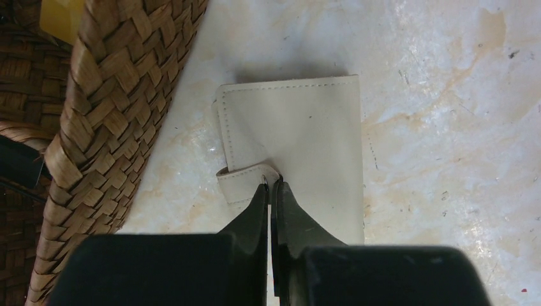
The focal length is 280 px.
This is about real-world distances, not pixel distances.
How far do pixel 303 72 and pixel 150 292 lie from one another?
13.5cm

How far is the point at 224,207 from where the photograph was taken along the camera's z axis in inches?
7.31

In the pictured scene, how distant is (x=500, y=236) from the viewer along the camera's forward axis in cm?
17.6

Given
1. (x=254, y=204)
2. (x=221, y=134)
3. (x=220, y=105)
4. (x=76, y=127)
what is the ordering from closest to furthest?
(x=76, y=127) → (x=254, y=204) → (x=220, y=105) → (x=221, y=134)

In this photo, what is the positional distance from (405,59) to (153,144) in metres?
0.148

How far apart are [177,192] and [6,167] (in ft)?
0.384

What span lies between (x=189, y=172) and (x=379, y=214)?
0.125 metres

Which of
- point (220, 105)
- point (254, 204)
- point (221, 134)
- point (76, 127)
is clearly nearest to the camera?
point (76, 127)

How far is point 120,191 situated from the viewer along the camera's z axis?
0.483 feet

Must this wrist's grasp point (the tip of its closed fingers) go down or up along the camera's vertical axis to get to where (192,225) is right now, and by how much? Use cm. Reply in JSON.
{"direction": "down", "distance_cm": 3.2}

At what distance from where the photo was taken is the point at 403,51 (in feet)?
0.458

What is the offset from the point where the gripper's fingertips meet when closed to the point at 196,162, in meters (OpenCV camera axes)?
(-0.050, -0.013, 0.025)

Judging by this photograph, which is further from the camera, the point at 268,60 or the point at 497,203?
the point at 497,203

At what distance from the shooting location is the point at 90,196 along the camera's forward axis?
0.119m

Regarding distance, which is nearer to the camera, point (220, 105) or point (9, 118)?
point (9, 118)

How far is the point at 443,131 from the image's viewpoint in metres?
0.153

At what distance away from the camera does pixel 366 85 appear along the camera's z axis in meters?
0.148

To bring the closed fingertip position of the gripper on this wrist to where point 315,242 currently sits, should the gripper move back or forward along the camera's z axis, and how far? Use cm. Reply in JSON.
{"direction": "back", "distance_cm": 7.1}

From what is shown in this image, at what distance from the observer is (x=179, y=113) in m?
0.163

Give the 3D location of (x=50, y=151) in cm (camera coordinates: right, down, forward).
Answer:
(-7.2, -0.1, 8.7)

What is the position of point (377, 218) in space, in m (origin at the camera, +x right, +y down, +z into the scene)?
(0.067, 0.043, 0.179)

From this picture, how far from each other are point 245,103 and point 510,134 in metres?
0.146

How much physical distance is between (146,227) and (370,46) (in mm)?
189

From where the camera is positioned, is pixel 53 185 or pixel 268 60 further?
pixel 268 60

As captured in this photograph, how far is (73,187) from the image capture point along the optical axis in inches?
4.02

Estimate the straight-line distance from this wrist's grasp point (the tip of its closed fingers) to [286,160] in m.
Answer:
0.017

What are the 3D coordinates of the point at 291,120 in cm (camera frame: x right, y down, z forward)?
(0.9, -1.7, 14.4)
